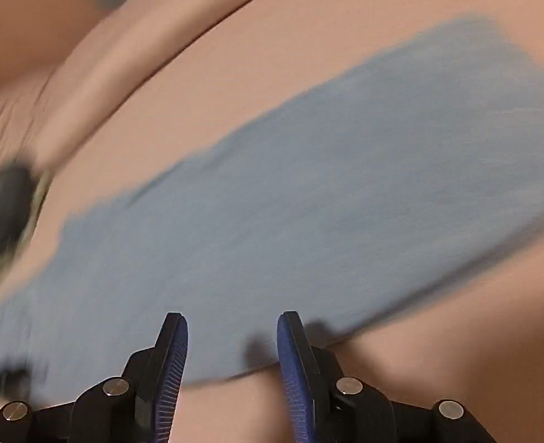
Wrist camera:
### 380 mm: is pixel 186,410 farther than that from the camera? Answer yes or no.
No.

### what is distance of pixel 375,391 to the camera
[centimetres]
Roughly 7.4 cm.

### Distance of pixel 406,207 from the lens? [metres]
Roughly 0.151 m.

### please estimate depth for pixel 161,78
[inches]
Roughly 19.9 in.

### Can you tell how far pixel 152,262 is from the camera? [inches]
Roughly 9.5 in.

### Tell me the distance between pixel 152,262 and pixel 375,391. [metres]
Roughly 0.203 m.

